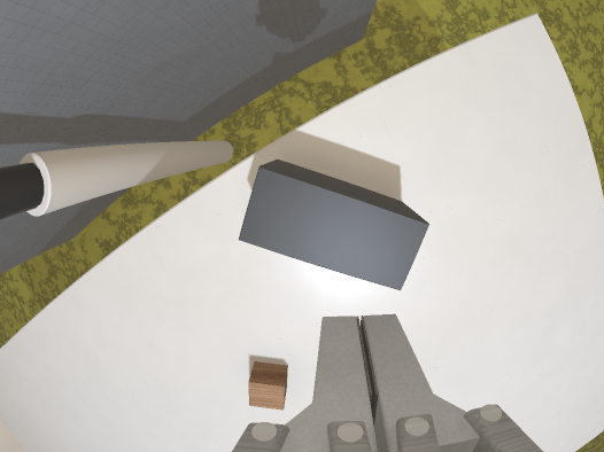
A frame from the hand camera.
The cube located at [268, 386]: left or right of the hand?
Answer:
left
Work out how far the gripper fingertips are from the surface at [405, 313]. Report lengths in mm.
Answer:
302
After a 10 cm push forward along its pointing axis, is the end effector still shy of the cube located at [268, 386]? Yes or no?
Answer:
Yes
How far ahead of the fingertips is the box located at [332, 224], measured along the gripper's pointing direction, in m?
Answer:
0.154
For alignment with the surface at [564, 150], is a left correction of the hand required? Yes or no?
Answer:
No
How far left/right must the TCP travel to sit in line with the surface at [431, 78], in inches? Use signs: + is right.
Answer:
4.1
